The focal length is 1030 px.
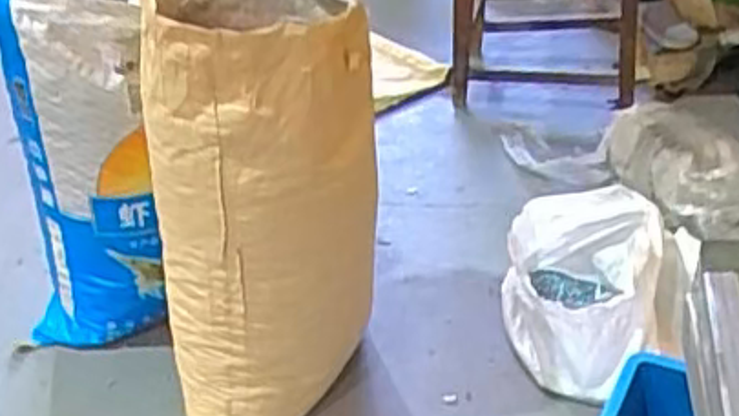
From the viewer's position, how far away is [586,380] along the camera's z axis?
171.5 centimetres

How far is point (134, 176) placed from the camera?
65.26 inches

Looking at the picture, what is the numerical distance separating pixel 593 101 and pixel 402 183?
29.53 inches

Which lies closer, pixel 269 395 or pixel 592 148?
pixel 269 395

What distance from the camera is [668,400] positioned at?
117.9 centimetres

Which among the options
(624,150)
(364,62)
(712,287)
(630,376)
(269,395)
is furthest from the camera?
(624,150)

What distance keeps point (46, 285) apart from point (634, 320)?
1.14 metres

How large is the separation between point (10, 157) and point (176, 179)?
4.282ft

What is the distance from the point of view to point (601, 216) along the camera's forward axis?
6.287 ft

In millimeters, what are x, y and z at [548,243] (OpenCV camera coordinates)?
(340, 68, 1956)

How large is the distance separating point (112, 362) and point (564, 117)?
5.107ft

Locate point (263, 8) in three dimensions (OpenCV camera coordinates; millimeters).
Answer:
(-168, -318, 1660)

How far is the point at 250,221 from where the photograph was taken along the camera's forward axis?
1.45m

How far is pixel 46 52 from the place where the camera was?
1.57 meters

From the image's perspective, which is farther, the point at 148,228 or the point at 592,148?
the point at 592,148

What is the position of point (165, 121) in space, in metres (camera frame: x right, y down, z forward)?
(-0.281, -0.119, 1.436)

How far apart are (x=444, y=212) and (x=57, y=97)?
0.99 meters

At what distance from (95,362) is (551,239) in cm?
87.4

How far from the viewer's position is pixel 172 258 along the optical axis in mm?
1571

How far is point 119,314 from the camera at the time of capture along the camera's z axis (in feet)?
6.12

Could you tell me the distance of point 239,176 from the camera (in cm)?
141.4

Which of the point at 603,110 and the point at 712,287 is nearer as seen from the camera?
the point at 712,287

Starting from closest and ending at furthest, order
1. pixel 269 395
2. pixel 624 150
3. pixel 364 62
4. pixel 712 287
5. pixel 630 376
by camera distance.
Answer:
1. pixel 712 287
2. pixel 630 376
3. pixel 364 62
4. pixel 269 395
5. pixel 624 150
